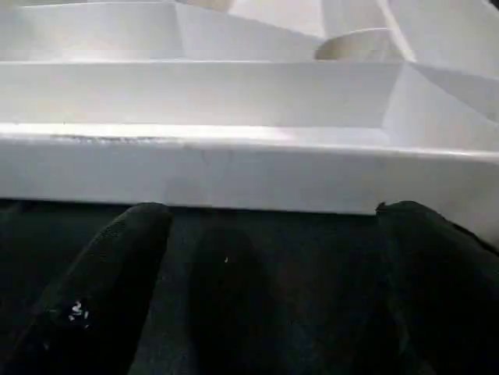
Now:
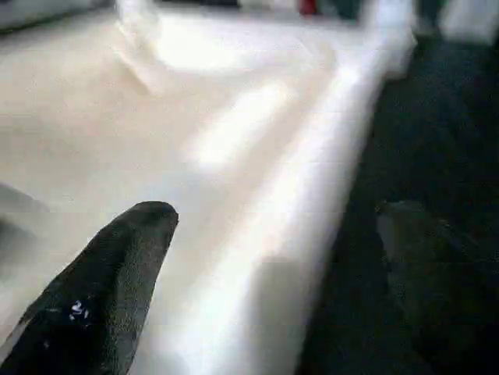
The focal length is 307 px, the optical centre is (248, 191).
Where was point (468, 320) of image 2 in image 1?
on the gripper
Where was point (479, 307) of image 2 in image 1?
on the gripper
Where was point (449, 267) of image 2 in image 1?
on the gripper
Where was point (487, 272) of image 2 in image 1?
on the gripper
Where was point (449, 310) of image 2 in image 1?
on the gripper
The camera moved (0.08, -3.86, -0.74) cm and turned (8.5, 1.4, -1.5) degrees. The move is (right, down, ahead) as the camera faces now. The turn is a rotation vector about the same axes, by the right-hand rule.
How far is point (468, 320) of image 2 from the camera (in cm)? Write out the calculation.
Match in image 1: it moves with the camera, so can't triangulate
Estimated depth: about 6.0 cm
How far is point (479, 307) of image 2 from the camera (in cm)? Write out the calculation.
Match in image 1: it moves with the camera, so can't triangulate
Estimated depth: about 5.8 cm
